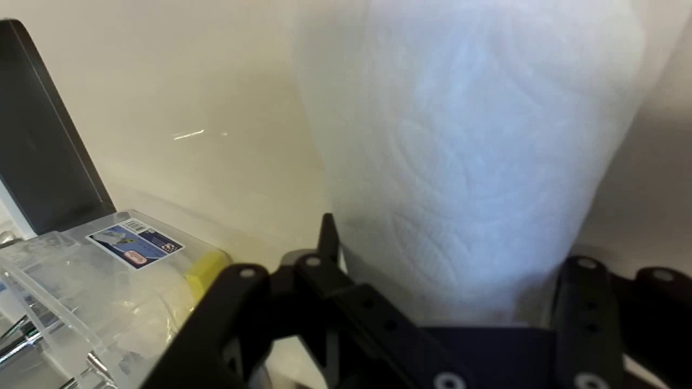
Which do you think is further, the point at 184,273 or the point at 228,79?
the point at 184,273

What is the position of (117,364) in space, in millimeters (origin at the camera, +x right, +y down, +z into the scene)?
(-148, 108, 255)

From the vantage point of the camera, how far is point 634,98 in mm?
121

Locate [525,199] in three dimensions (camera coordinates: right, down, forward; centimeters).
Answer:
(5.5, 0.1, 12.4)

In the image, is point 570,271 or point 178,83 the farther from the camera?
point 178,83

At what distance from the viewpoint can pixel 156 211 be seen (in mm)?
377

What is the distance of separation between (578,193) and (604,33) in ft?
0.157

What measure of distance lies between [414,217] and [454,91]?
0.042m

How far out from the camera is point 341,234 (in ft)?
0.493

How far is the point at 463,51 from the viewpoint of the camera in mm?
118

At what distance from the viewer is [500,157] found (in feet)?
0.398

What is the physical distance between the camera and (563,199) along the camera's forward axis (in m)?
0.126

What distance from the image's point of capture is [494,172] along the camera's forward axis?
122 mm

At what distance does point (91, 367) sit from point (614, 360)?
724 millimetres

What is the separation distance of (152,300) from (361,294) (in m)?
0.243

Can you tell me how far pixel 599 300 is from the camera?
0.096 m

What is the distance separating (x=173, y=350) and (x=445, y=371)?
0.186ft

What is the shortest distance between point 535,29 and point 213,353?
117 mm

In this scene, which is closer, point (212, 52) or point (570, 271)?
point (570, 271)

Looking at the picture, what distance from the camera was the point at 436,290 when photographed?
0.432 feet

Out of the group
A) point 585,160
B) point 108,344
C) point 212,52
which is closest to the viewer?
point 585,160

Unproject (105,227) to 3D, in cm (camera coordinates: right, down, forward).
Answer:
(-22.7, 2.9, 37.1)

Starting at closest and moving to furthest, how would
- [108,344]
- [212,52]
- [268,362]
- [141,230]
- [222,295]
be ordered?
[222,295]
[212,52]
[108,344]
[141,230]
[268,362]
